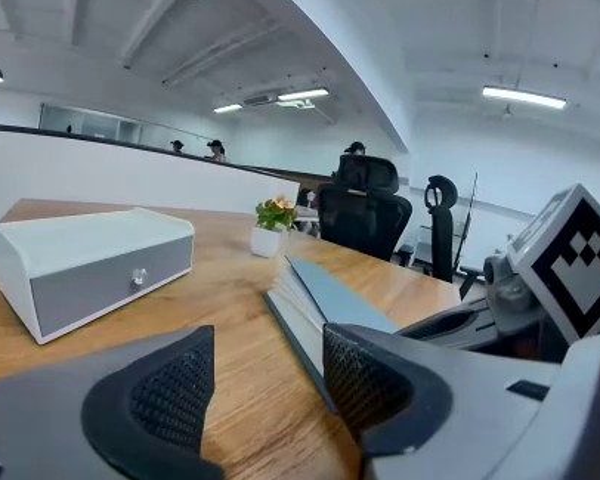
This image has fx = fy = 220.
Q: What distance separates the notebook near <328, 296> from the camera (centimetres)? Digits only.
A: 37
Q: distance from camera to point <355, 65> (centimetres)? Digits only.
A: 179
Q: Point <201, 182> and point <288, 384>: which one is nearer to the camera?
A: point <288, 384>
Q: Tell me if point <145, 108> is nearer to the camera than 900 cm.
A: yep
Q: please estimate depth for point <135, 71>
Report lengths in centimetres. Digits only.
A: 346
Q: Camera distance of point <274, 84> (centimetres)? Digits only.
A: 434
